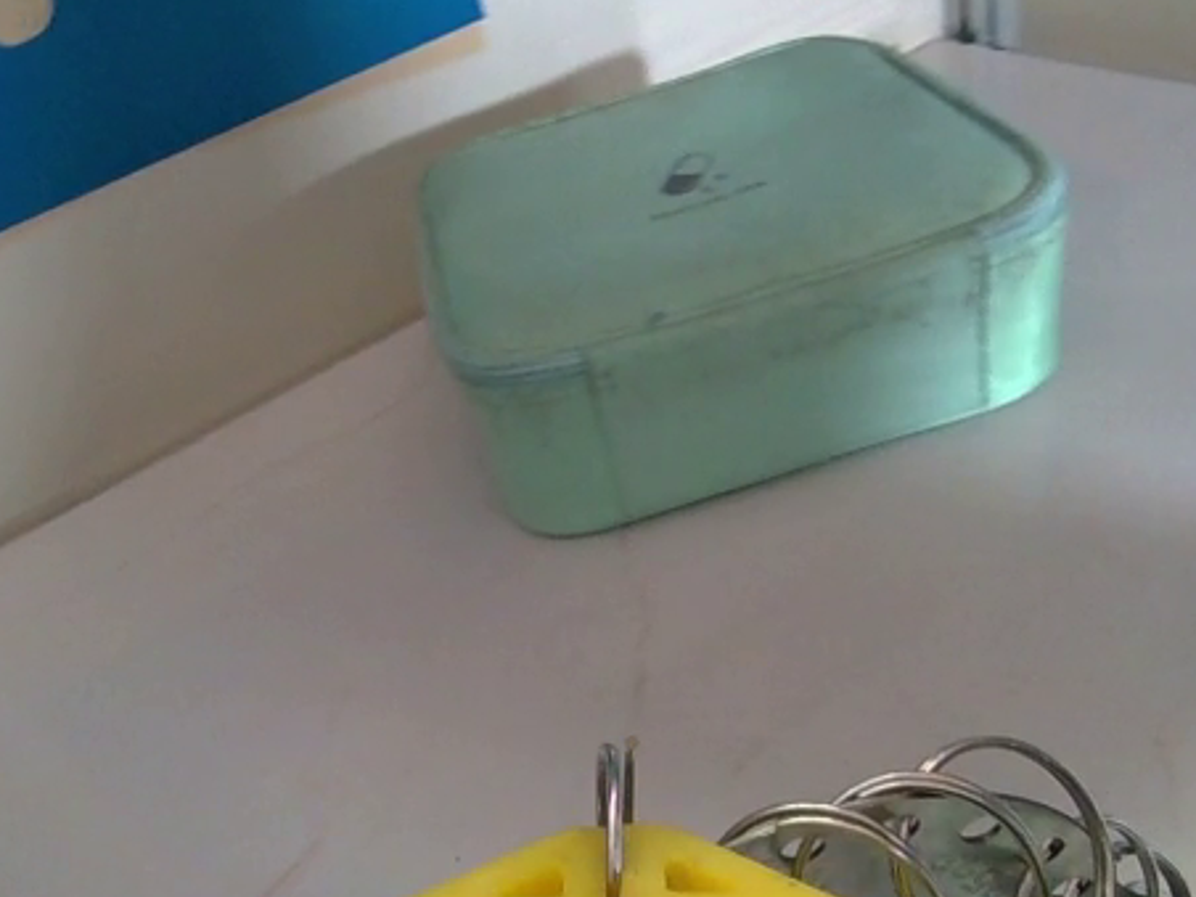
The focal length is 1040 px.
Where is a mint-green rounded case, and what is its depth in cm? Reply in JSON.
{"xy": [752, 271], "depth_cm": 39.4}
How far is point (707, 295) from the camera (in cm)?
38.9
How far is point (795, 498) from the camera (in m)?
0.423
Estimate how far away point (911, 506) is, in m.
0.405
